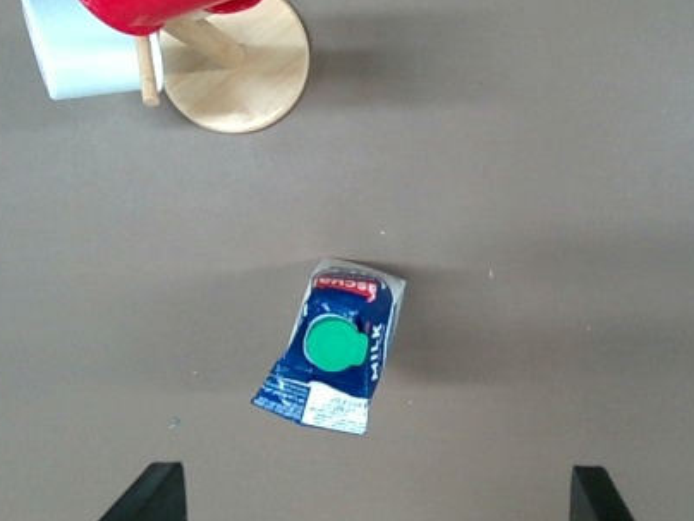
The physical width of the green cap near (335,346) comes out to 3.5 cm.
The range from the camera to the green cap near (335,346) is 38.6 cm.
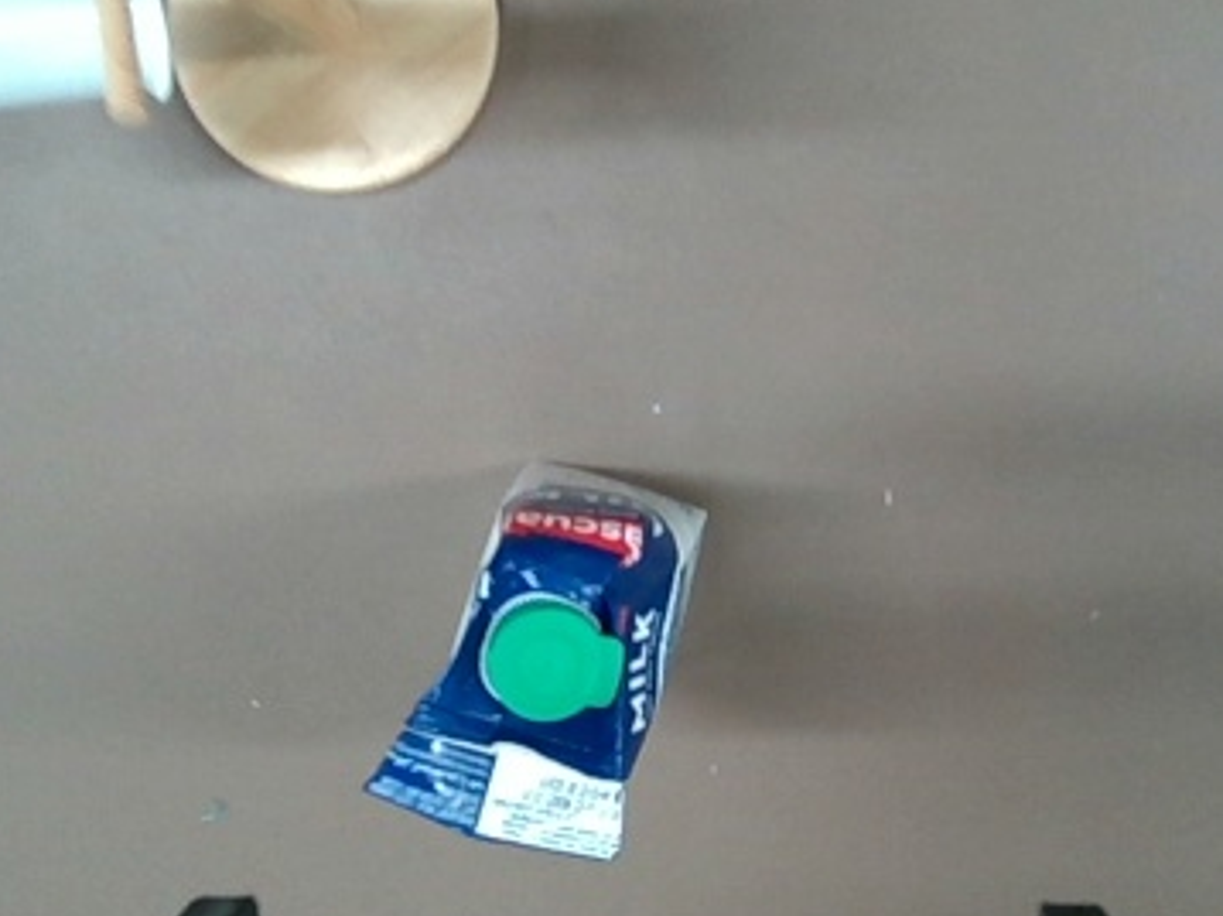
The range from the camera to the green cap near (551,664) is 34.6 cm.
